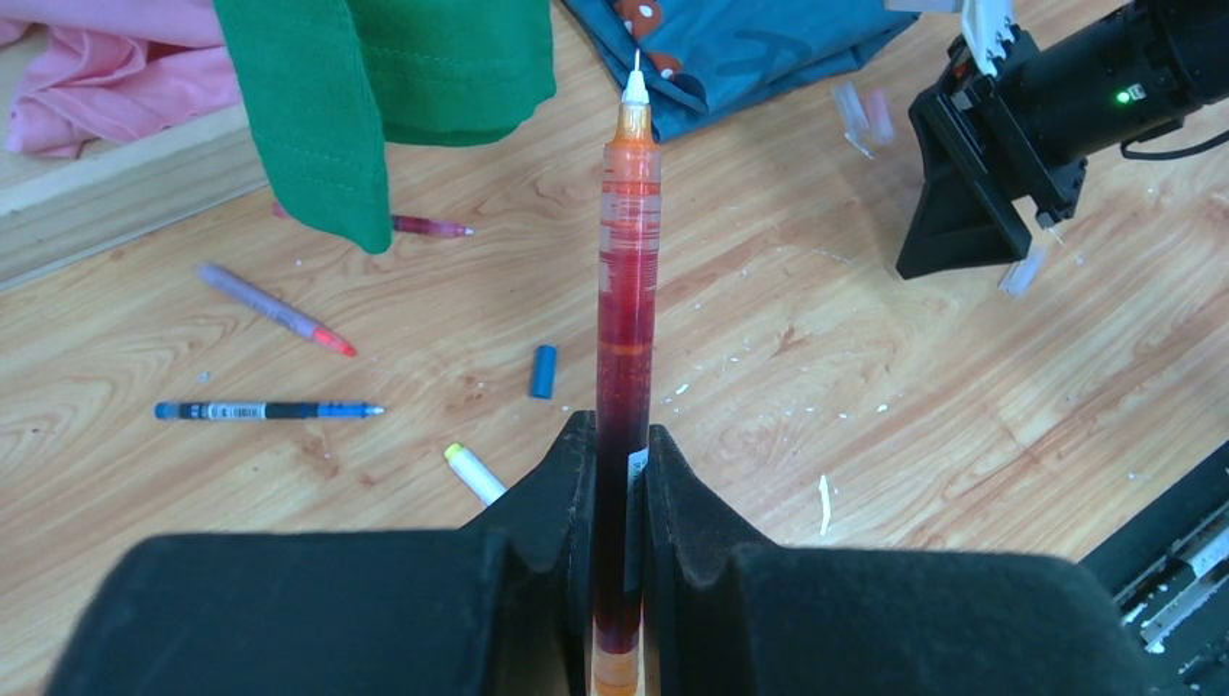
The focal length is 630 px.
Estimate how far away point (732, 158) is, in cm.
42.4
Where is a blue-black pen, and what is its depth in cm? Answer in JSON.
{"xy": [173, 409], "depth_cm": 33.8}
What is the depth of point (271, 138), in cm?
13.0
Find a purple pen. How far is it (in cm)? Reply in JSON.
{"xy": [223, 282], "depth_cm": 35.7}
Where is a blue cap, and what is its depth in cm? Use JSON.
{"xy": [544, 358], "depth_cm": 36.5}
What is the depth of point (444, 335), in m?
0.371
